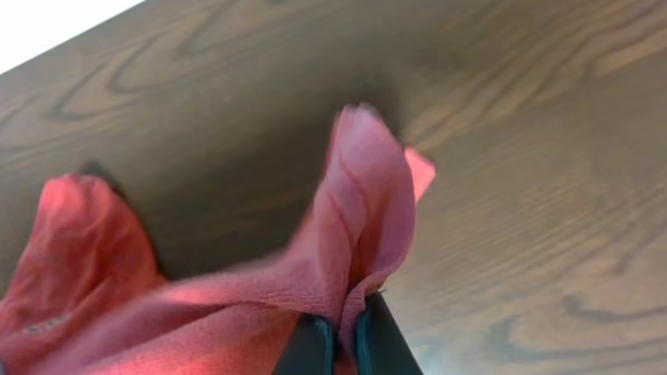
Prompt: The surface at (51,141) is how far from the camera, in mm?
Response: Approx. 581 mm.

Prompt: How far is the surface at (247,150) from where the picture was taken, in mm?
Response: Approx. 511 mm.

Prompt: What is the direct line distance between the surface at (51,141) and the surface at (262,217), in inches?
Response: Approx. 12.6 in.

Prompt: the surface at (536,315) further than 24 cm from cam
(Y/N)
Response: Y.

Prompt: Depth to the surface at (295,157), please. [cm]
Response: Approx. 49.5 cm.

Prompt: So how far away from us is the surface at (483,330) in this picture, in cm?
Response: Approx. 41.7 cm.

